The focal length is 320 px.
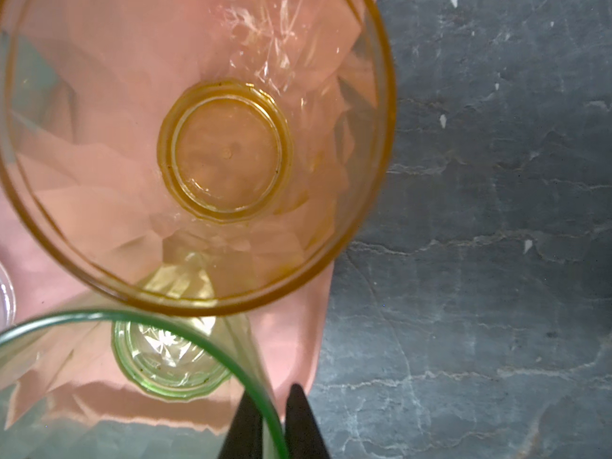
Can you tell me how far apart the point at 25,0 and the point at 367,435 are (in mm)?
214

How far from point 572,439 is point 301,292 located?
7.10 inches

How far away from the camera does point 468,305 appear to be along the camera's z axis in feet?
0.61

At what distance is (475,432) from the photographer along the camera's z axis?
0.636 ft

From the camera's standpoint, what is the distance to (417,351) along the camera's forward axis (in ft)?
0.60

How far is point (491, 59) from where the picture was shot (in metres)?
0.17

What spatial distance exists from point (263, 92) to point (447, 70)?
96mm

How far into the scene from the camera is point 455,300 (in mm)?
183

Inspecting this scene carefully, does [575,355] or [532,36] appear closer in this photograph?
[532,36]

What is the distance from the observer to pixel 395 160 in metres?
0.17

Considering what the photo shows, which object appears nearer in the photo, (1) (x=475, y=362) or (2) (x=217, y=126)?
(2) (x=217, y=126)

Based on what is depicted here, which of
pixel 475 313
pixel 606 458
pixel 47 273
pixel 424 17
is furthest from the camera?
pixel 606 458

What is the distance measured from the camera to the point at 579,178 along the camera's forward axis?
0.19 metres

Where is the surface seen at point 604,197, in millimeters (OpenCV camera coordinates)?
(161, -17, 191)

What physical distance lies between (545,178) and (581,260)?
0.05 m

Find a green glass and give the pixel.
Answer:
(169, 364)

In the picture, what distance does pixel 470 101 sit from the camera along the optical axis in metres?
0.17

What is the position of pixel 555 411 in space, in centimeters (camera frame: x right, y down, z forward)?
(14.0, 9.6, 20.1)
